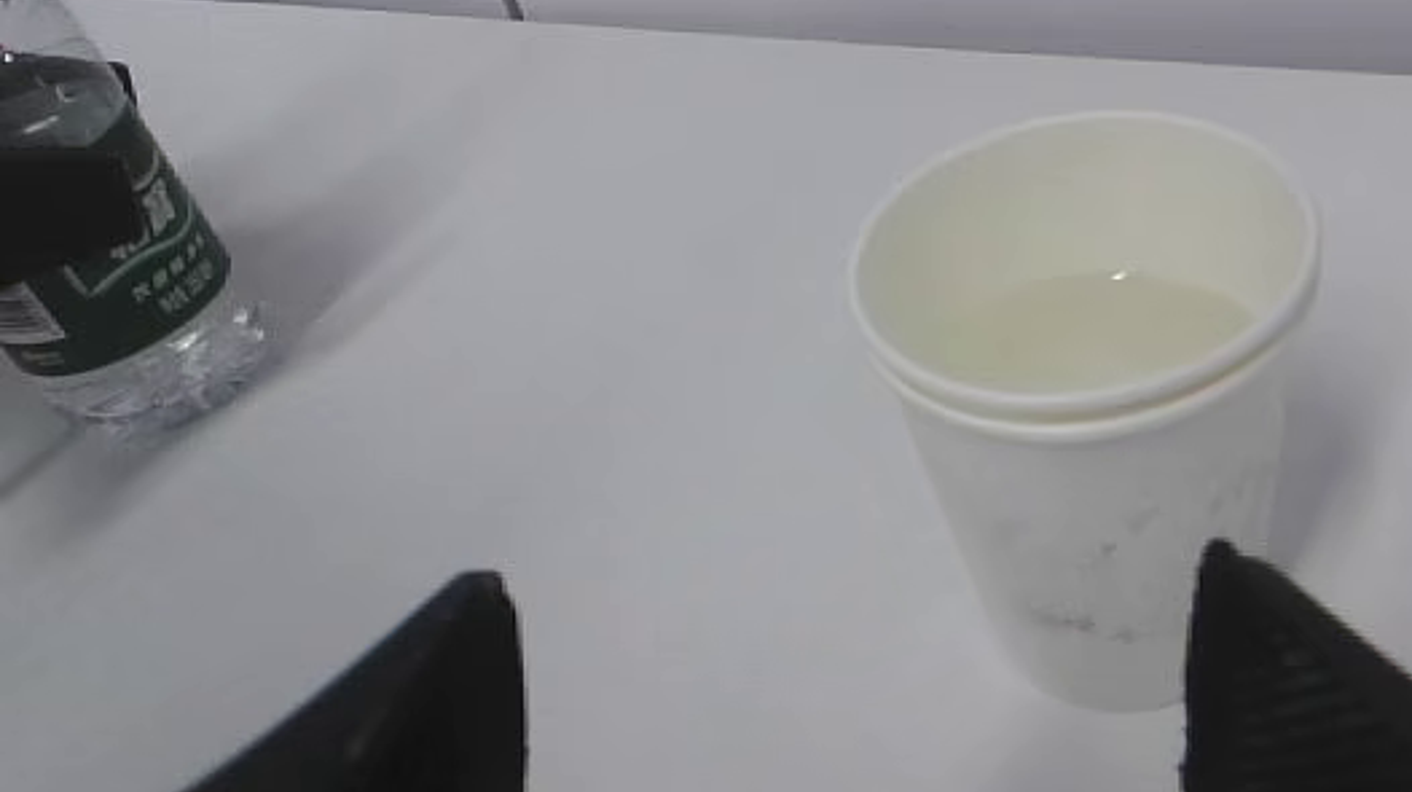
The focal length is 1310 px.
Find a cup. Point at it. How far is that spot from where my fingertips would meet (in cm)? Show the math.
Where the fingertips would meet: pixel (852, 635), depth ≈ 12.1 cm
Cup: pixel (1088, 412), depth ≈ 18.4 cm
Forward = object depth − fingertip depth = 18.4 − 12.1 = 6.3 cm
Right of the fingertips ≈ 3.2 cm
Down from the fingertips ≈ -1.8 cm
Distance = √(forward² + right² + down²) = √(6.3² + 3.2² + (-1.8)²) = 7.3 cm
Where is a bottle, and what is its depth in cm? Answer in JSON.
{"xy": [108, 259], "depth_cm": 34.0}
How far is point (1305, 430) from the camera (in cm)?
28.7
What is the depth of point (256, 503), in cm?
34.4
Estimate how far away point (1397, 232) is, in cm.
33.0
